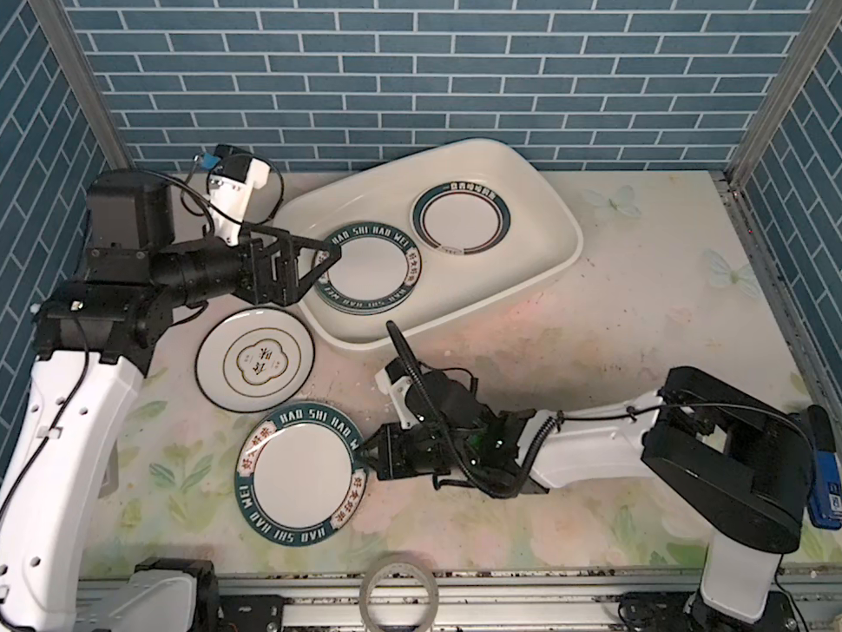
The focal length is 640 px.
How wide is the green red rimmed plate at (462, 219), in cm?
18.1
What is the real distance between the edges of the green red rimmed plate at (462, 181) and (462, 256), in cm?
15.8
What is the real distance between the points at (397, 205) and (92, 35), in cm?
57.4
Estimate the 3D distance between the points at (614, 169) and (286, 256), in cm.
87.0
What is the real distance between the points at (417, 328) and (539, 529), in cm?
30.7
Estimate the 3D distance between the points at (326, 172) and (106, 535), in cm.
69.3
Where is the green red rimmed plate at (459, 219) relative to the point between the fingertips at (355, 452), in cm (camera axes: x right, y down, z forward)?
16.3, -31.8, 31.0
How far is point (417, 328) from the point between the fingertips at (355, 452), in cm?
18.8
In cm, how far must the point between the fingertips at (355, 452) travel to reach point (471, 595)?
22.5
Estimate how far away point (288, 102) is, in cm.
113.5
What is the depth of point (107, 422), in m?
0.458
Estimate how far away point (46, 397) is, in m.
0.446
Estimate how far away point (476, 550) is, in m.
0.812
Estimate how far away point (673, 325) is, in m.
1.034
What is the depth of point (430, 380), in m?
0.721
